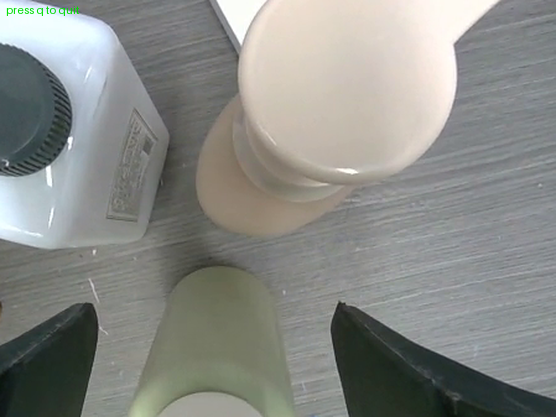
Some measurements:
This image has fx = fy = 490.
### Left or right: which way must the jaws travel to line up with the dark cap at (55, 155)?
left

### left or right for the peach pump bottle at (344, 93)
right

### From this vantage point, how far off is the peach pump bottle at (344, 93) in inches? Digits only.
4.0

